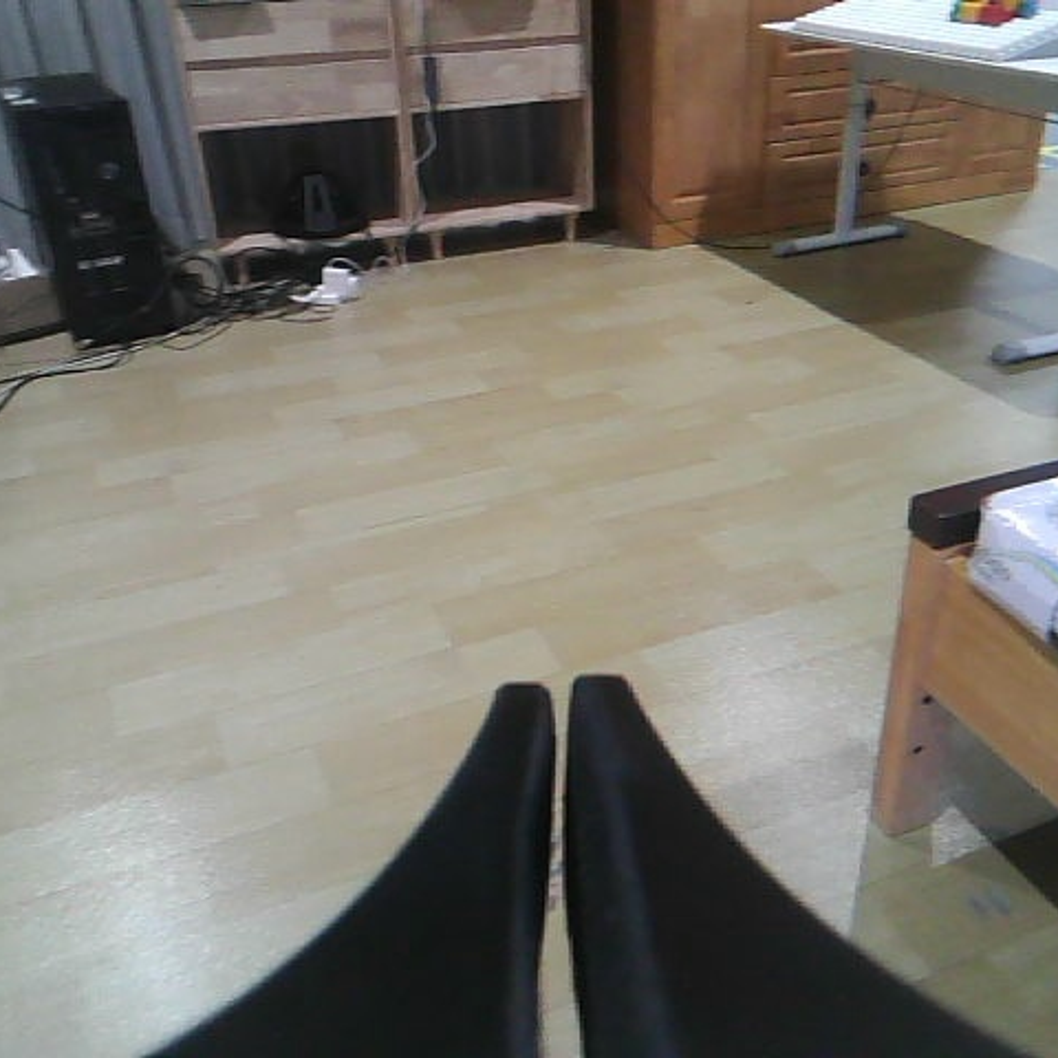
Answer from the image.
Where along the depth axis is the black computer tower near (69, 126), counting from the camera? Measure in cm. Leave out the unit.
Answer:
258.0
